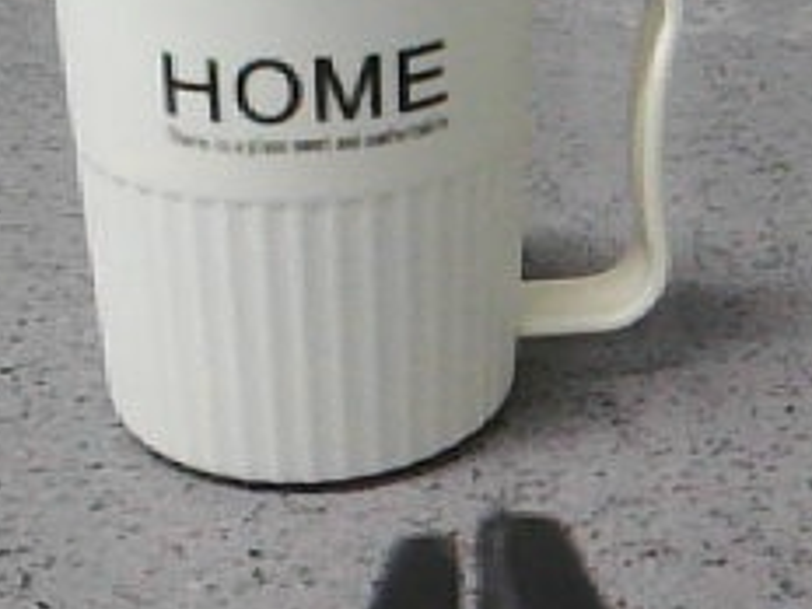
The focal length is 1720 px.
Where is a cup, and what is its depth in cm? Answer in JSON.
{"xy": [299, 148], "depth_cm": 26.8}
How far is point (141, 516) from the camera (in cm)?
28.9
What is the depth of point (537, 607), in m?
0.099
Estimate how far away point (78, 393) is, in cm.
32.6
